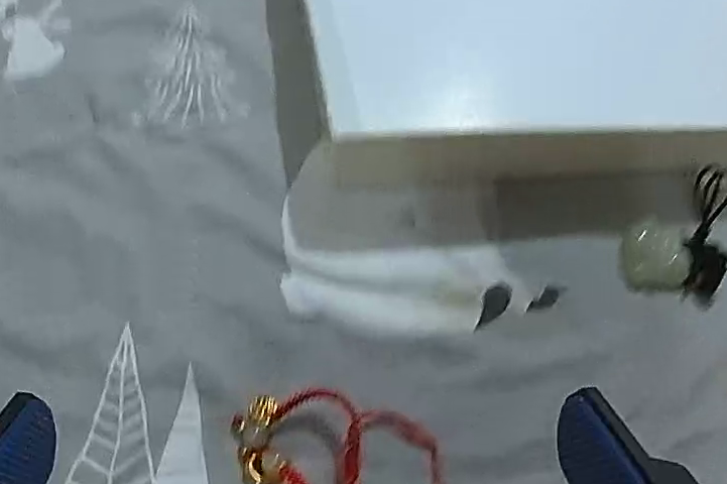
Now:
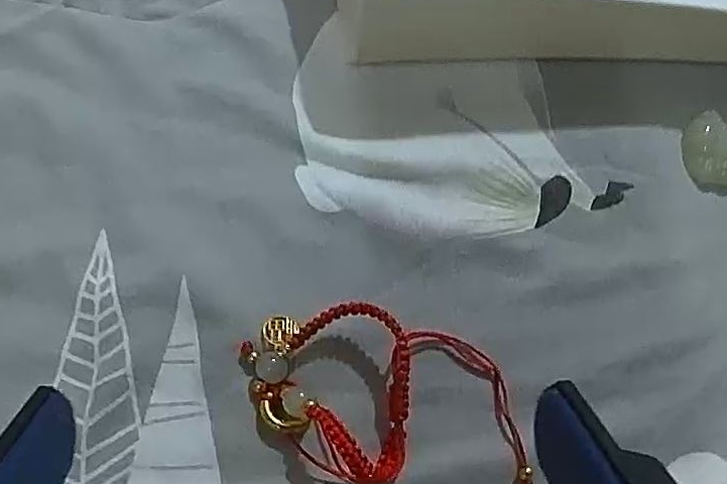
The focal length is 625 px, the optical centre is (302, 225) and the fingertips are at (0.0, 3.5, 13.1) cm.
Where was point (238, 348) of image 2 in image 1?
[230, 420]
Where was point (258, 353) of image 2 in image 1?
[246, 424]
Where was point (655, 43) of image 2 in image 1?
[604, 161]
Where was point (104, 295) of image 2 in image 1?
[127, 375]
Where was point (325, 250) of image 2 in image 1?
[301, 345]
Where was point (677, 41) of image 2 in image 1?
[625, 158]
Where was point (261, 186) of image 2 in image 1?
[253, 292]
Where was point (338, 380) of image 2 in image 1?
[306, 447]
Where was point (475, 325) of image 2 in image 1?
[418, 406]
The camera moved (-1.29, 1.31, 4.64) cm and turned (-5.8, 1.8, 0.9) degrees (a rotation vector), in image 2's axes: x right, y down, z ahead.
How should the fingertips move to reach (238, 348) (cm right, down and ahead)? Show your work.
Same point in image 1: (230, 420)
Lens distortion: too large to triangulate
Depth by eye ≈ 16.0 cm
Right of the camera = (x - centre x) * depth / focal length = (238 - 302) * 16.0 / 625 = -1.6 cm
Down from the camera = (y - centre y) * depth / focal length = (348 - 225) * 16.0 / 625 = 3.1 cm
Offset = (right, down, depth) - fingertips = (-1.6, 3.1, 16.0) - (0.0, 3.5, 13.1) = (-1.6, -0.4, 2.9) cm
Between the fingers? no
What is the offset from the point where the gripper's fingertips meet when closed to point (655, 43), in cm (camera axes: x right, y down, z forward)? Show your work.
Same point in image 1: (604, 161)
Lens distortion: too large to triangulate
Depth by eye ≈ 20.1 cm
Right of the camera ≈ 13.3 cm
Down from the camera ≈ -6.9 cm
Offset = (right, down, depth) - fingertips = (13.3, -6.9, 20.1) - (0.0, 3.5, 13.1) = (13.3, -10.4, 7.0) cm
Between the fingers? no
